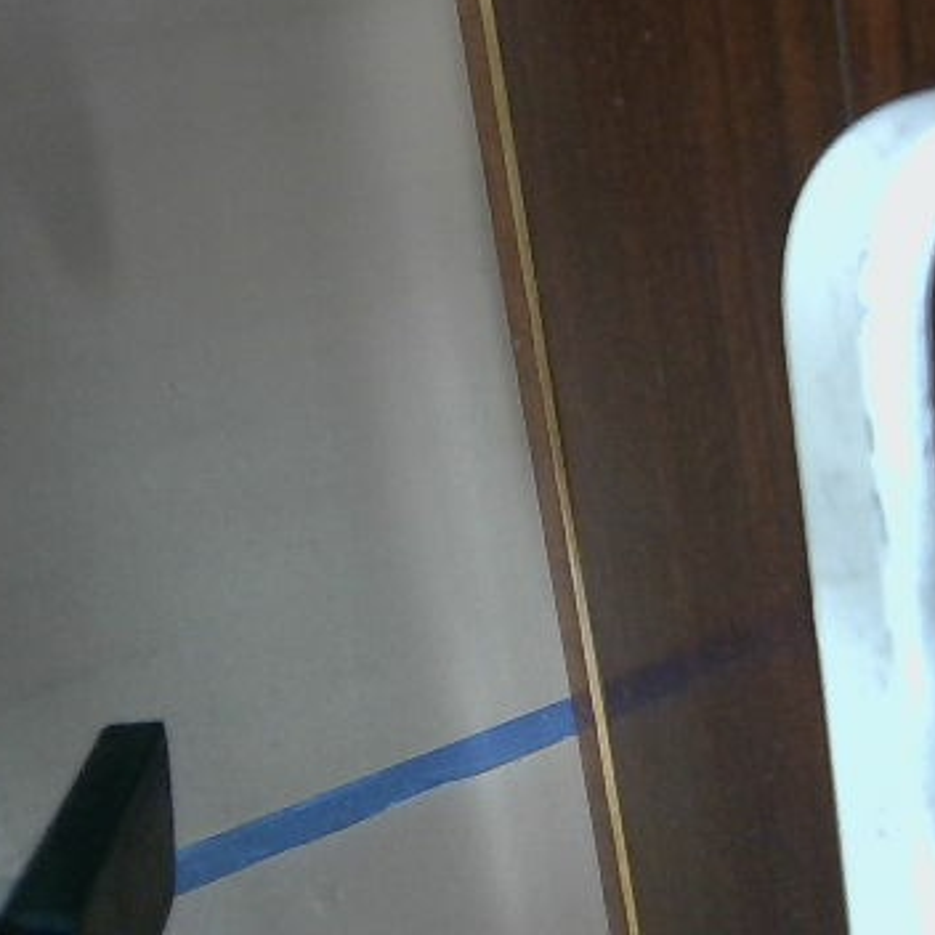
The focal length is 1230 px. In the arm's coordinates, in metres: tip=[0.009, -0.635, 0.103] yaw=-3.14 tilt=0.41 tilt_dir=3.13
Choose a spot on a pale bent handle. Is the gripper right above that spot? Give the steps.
Pale bent handle: pixel (875, 460)
Spot straight below the gripper: (299, 523)
Error right in the image ≈ 0.010 m
Error up in the image ≈ 0.047 m
Image right, in the arm's axes = (cos(yaw), sin(yaw)) = (cos(-3.14), sin(-3.14)) = (-1.000, -0.002)
Image up, in the arm's axes = (-sin(yaw), cos(yaw)) = (0.002, -1.000)
Move = error right × image right + error up × image up = 0.010 × (-1.000, -0.002) + 0.047 × (0.002, -1.000) = (-0.010, -0.047) m
Goal = tip + move = (0.009, -0.635) + (-0.010, -0.047) = (-0.001, -0.682) m
Length of the move = √((-0.010)² + (-0.047)²) = 0.048 m
Lined up (within 0.02 m)? 0.048 ≥ 0.02, so no
